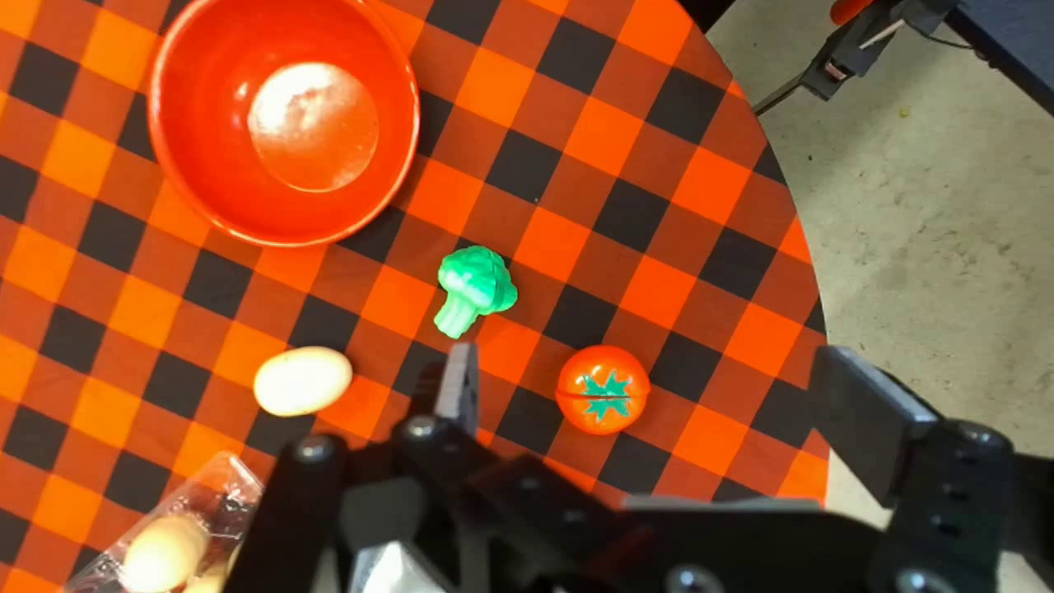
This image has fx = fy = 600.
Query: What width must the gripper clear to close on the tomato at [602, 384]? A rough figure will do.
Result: roughly 58 millimetres
